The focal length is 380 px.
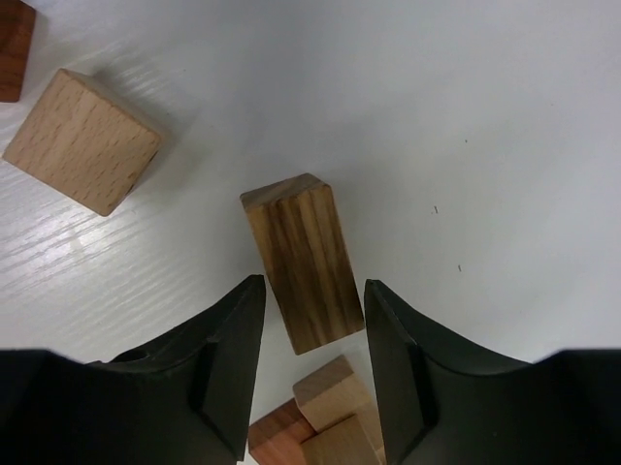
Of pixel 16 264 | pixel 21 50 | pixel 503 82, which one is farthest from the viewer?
pixel 503 82

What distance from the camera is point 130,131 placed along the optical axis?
10.6cm

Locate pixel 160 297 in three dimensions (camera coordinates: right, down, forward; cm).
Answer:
(-6.3, 2.4, 15.2)

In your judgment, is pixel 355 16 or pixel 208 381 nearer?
pixel 208 381

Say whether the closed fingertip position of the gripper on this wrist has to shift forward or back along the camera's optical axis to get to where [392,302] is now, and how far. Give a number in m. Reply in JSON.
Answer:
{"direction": "back", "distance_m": 0.032}

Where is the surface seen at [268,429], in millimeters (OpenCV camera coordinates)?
(-23, 89, 175)

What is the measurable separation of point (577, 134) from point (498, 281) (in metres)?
0.08

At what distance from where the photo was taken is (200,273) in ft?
0.50

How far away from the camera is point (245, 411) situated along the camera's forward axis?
0.12 metres

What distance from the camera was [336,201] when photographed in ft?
0.52

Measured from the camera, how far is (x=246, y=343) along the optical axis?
0.403 ft

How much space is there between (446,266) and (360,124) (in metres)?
0.08

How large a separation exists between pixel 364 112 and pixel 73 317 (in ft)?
0.45

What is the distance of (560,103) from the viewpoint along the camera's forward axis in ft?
0.56

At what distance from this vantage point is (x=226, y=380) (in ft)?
0.32

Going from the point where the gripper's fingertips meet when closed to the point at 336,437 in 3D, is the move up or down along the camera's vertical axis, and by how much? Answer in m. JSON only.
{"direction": "down", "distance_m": 0.069}

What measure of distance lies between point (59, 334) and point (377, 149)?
0.14 m

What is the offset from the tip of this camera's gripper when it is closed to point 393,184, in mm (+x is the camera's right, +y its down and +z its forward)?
(35, -44, 14)

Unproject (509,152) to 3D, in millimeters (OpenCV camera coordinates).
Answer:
(87, -39, 172)

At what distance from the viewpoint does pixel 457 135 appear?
6.43 inches

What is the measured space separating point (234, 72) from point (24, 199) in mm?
84

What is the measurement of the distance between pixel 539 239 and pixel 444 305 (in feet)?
0.19

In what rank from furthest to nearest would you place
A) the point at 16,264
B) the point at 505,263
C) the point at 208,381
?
the point at 505,263 > the point at 16,264 > the point at 208,381

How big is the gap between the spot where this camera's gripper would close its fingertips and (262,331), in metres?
0.03

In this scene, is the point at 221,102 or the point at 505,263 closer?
the point at 221,102

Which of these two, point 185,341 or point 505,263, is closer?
point 185,341

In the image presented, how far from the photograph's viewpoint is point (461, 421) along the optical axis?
0.177 feet
